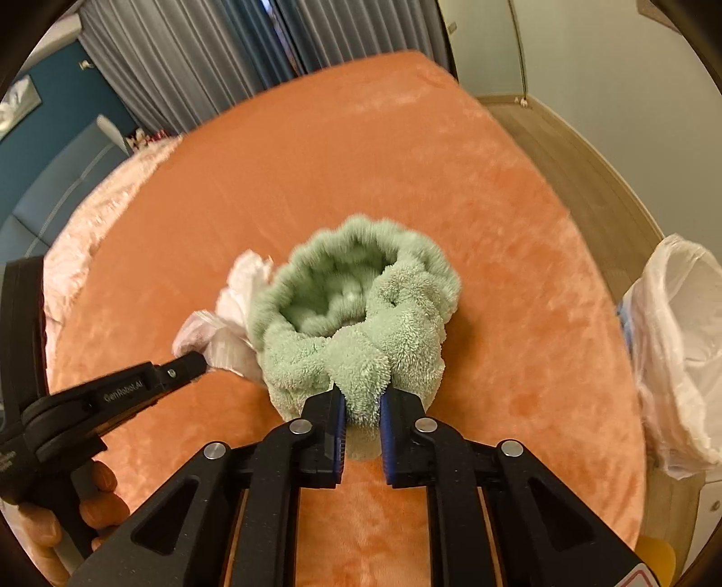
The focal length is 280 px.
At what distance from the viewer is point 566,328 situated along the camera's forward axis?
0.635 ft

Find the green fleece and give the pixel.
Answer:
(361,316)

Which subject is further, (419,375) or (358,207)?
(358,207)

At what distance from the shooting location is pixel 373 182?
1.185ft

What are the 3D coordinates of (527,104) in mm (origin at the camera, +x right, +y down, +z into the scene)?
(1105, -1337, 1268)

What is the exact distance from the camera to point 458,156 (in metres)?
0.345

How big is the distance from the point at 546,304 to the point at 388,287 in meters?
0.162

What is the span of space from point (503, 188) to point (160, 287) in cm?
56.0

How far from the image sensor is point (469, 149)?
1.142ft

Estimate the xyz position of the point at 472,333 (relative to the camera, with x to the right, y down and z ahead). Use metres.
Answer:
(0.091, 0.025, 0.219)

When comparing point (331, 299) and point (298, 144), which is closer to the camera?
point (331, 299)

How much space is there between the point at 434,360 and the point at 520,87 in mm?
2167

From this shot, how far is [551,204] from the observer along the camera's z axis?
26.6 centimetres

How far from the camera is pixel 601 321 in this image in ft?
0.611

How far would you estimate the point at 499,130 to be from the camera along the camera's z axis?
1.241 feet

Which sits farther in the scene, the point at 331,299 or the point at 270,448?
the point at 331,299

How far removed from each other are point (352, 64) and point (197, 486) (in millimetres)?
1438

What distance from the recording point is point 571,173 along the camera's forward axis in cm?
89.7
